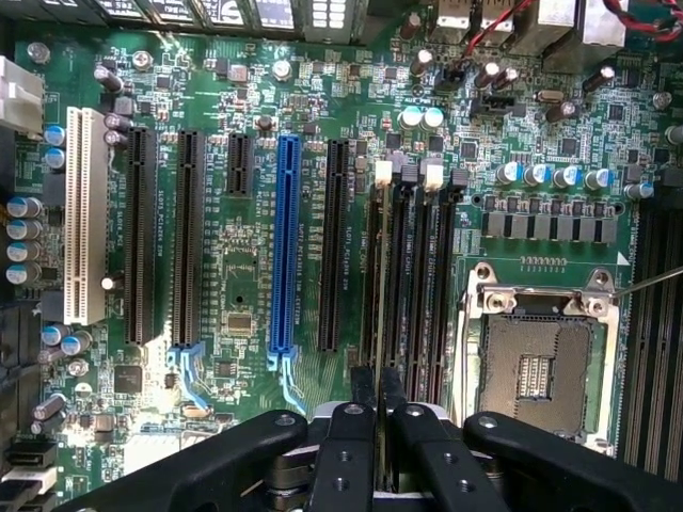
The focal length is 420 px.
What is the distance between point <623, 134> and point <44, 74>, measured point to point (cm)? 25.2
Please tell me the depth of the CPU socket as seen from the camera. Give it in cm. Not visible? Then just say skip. 19.2
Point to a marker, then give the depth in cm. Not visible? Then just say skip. skip
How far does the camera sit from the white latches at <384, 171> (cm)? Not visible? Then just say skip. 16.7
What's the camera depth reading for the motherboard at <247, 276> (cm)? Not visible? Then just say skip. 18.3
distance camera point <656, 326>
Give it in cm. 19.3
